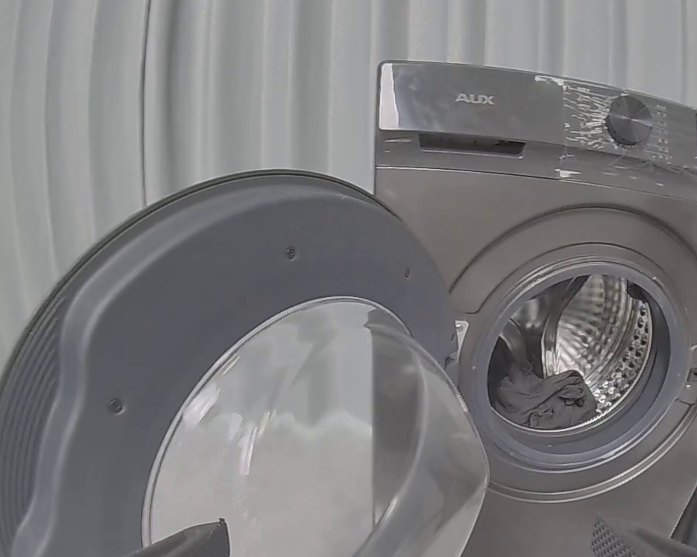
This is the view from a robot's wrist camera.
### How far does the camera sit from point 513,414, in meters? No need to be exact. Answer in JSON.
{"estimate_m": 0.62}

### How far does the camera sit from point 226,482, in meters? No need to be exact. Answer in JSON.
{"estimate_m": 0.20}

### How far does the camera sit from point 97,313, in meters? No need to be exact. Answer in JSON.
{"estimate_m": 0.16}

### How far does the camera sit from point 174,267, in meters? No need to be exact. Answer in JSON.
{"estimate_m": 0.19}

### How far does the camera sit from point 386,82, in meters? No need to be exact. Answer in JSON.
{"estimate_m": 0.42}

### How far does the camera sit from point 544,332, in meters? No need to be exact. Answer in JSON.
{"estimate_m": 0.73}

